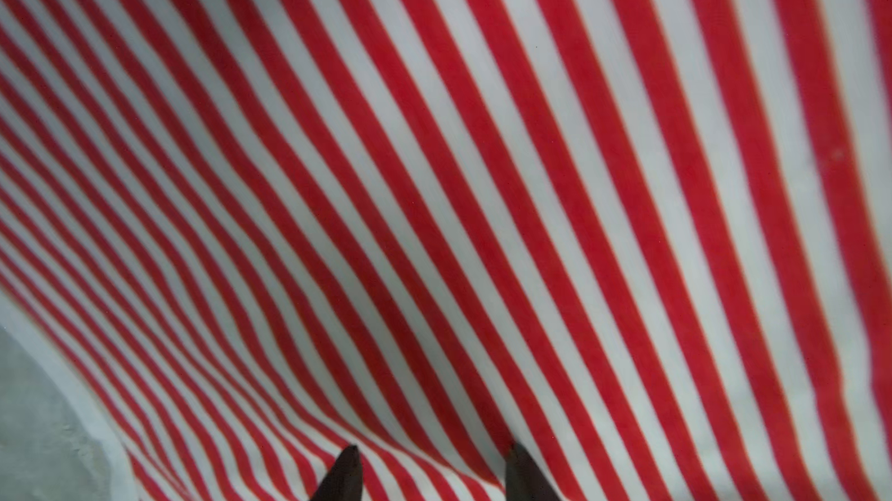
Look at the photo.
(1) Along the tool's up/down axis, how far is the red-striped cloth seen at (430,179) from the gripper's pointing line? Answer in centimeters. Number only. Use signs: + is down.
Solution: -6.4
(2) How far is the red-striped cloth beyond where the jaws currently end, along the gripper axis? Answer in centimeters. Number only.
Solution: 1.5
